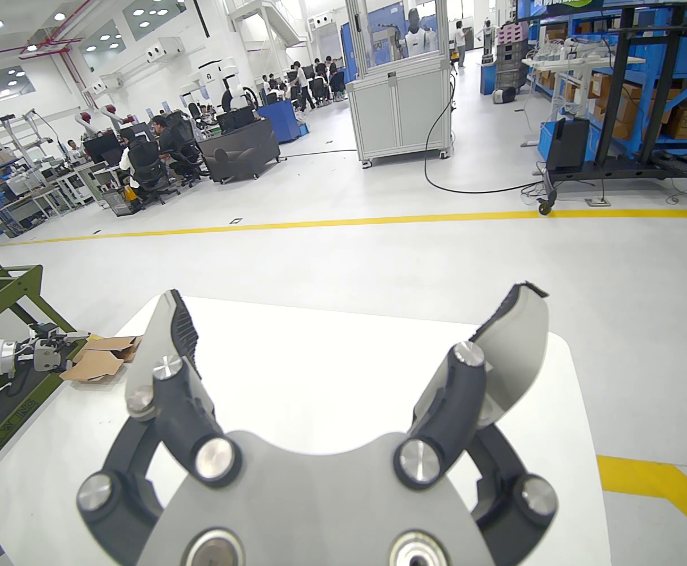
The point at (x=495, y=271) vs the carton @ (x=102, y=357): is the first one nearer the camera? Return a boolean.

false

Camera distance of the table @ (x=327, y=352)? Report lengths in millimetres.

529 millimetres

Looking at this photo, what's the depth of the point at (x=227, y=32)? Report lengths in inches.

179.7 inches

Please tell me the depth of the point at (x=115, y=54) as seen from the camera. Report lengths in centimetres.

434.0 centimetres

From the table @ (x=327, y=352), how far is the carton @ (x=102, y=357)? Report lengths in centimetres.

52.7 centimetres

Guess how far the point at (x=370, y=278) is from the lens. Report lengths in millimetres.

1609 millimetres

